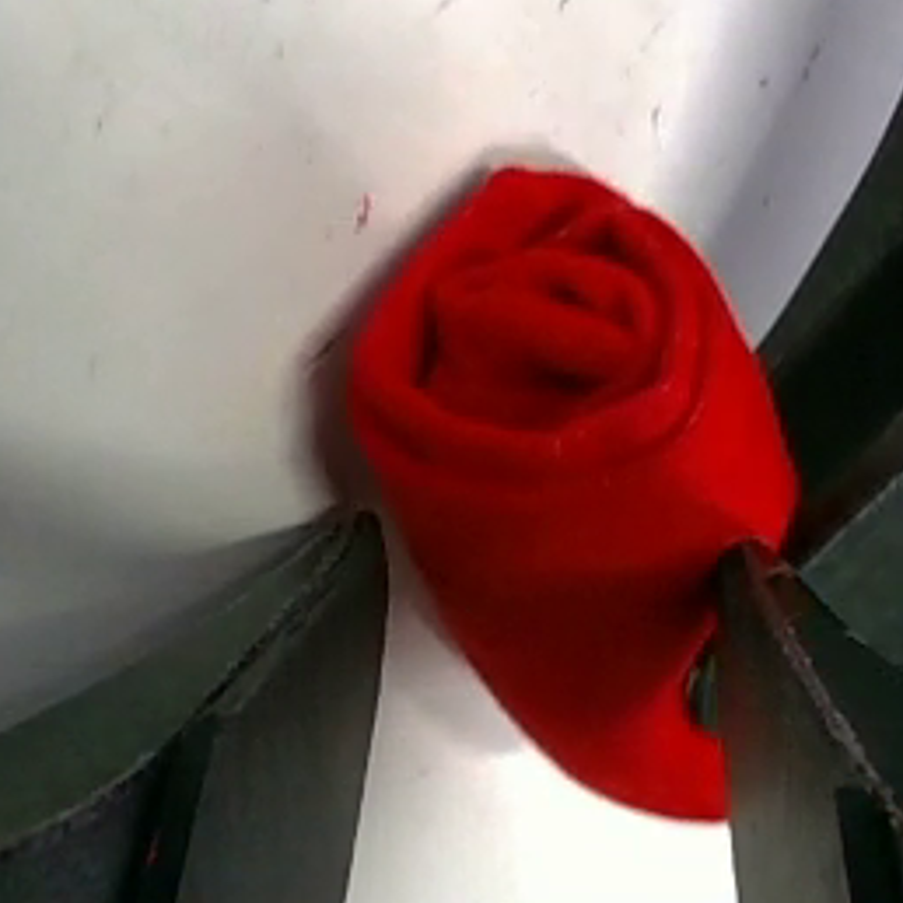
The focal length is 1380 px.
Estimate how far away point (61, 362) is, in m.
0.110
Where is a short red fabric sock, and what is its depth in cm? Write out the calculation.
Location: (561, 414)
Edge pixels: (427, 580), (775, 416)
Apparent size = √((775 - 427)² + (580 - 416)²) = 385 px
Physical size ≈ 4.1 cm
Depth = focal length × physical size / apparent size = 1380 × 4.1 / 385 = 14.7 cm
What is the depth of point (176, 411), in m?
0.124
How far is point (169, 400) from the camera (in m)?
0.122
